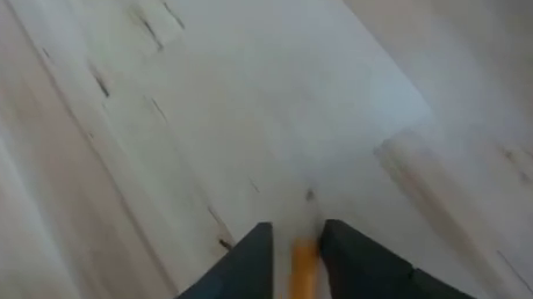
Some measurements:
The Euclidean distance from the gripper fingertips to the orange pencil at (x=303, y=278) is 1.5 cm.
